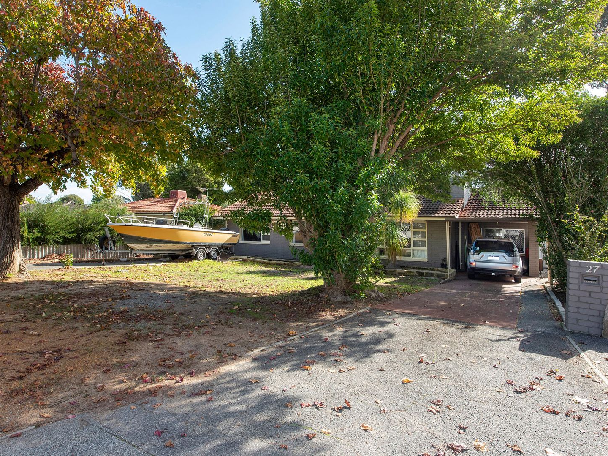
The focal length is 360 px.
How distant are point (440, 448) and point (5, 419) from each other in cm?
417

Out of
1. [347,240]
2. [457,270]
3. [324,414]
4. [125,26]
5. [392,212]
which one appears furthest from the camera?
[457,270]

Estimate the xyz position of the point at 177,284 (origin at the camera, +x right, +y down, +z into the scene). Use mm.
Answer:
(-4131, 1832, 11584)

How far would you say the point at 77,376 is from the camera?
14.9 feet

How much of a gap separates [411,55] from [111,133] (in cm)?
754

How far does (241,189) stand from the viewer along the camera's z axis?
8810 millimetres

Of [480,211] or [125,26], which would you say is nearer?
[125,26]

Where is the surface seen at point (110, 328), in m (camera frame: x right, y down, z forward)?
(-3.57, 1.84, 6.54)

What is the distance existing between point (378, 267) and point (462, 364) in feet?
15.3

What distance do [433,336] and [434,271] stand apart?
9518mm

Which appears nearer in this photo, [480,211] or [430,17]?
[430,17]

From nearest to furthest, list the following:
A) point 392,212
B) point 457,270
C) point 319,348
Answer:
point 319,348 < point 392,212 < point 457,270

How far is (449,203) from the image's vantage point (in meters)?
17.1

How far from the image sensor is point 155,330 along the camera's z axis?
6.55 meters

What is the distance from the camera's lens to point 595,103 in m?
11.8

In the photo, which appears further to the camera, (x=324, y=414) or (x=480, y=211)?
(x=480, y=211)

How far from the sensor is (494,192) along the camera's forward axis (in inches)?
576

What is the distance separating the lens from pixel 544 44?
8.02 m

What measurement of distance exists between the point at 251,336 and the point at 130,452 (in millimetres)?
3457

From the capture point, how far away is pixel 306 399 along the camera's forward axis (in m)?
4.03

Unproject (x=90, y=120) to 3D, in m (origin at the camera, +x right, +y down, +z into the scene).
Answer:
(-5.16, -2.58, 8.55)

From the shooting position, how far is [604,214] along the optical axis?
25.1 ft

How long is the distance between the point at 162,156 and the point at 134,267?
7.13 metres
